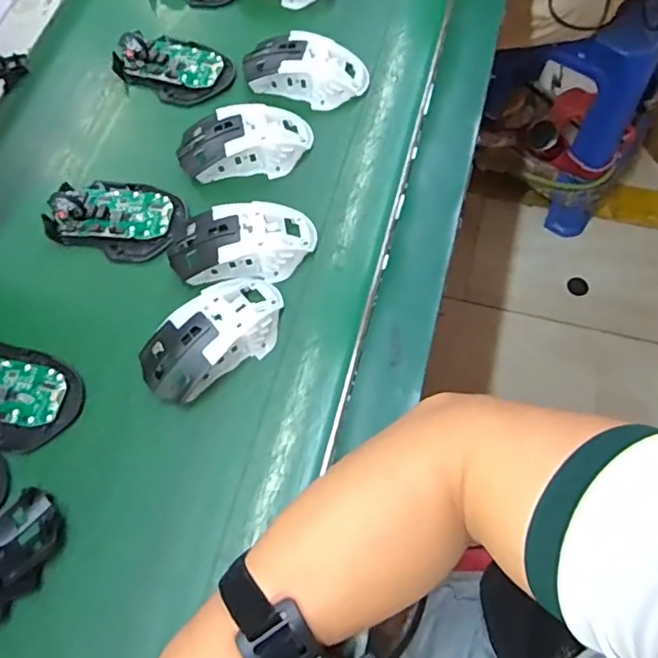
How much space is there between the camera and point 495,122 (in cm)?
116.2

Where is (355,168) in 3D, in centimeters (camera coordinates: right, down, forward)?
(2.3, -14.2, 50.8)

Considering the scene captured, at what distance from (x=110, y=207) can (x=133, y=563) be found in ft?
0.932

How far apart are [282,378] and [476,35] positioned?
15.14 inches

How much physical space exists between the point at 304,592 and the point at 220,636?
57mm

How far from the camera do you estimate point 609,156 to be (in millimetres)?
1126

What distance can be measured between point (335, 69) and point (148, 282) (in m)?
0.251

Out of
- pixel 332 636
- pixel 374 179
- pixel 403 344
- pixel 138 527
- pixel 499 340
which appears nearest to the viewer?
pixel 332 636

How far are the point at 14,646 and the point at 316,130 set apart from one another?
456 mm

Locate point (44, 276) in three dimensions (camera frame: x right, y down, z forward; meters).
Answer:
(-0.236, -0.044, 0.481)

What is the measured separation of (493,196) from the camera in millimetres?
1293

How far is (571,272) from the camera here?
1.250 metres

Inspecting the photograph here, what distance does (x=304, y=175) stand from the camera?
20.07 inches

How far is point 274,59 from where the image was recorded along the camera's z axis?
520mm

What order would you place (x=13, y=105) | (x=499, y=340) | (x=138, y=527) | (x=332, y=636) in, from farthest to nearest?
(x=499, y=340)
(x=13, y=105)
(x=138, y=527)
(x=332, y=636)

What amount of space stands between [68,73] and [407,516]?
20.68 inches

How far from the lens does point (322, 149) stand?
1.700 ft

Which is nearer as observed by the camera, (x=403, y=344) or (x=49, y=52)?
(x=403, y=344)

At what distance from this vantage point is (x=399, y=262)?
0.463 meters

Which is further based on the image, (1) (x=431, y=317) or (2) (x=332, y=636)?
(1) (x=431, y=317)

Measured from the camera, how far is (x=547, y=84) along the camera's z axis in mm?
1439

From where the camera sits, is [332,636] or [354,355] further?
[354,355]

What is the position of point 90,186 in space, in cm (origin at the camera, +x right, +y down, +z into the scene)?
(-20.6, -12.3, 50.1)
